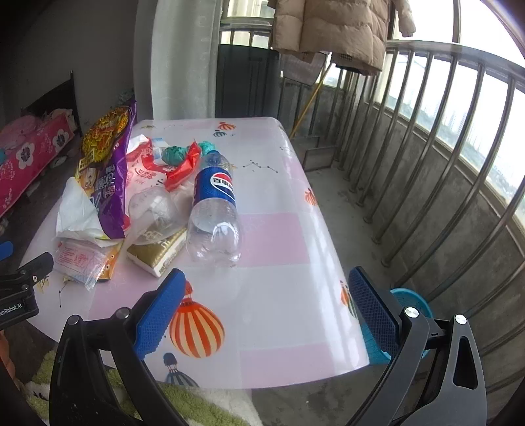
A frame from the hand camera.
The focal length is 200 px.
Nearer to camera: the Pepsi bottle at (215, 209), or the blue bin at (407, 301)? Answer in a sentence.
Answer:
Of the Pepsi bottle at (215, 209) and the blue bin at (407, 301), the camera is closer to the Pepsi bottle.
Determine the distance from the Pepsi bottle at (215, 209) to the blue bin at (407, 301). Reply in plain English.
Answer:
Straight-line distance, the Pepsi bottle at (215, 209) to the blue bin at (407, 301): 664 millimeters.
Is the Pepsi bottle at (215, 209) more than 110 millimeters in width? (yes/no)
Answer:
No.
